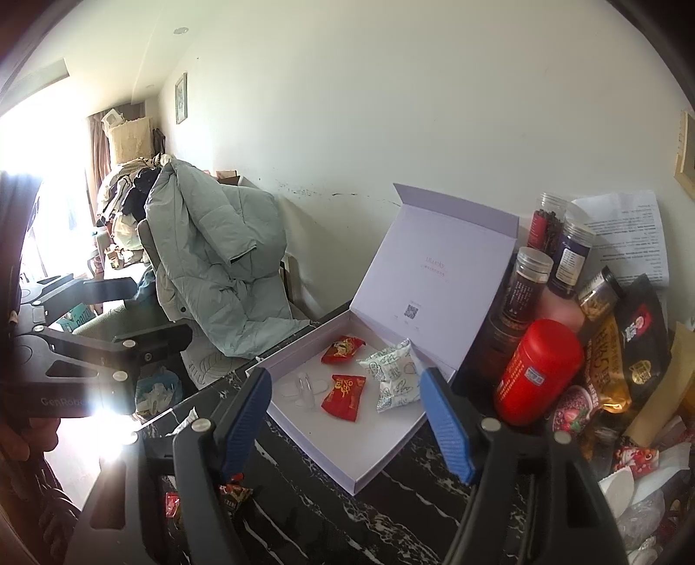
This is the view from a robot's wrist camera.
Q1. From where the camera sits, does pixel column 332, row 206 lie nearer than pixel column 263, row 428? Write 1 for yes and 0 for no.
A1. 0

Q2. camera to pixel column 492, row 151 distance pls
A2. About 389 mm.

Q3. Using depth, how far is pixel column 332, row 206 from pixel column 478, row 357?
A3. About 581 mm.

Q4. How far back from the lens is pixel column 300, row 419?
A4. About 359 mm.

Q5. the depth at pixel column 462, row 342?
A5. About 369 mm.

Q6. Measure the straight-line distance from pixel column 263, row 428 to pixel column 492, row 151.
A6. About 613 mm.

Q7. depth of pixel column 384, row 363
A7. About 378 mm.

